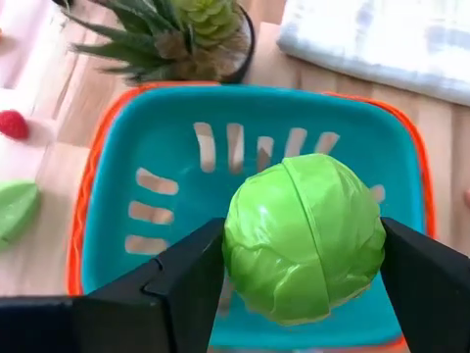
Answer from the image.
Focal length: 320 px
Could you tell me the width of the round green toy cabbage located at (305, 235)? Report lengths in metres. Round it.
0.05 m
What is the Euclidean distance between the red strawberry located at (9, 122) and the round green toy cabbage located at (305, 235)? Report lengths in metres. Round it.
0.33 m
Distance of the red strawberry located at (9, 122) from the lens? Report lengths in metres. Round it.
0.28 m
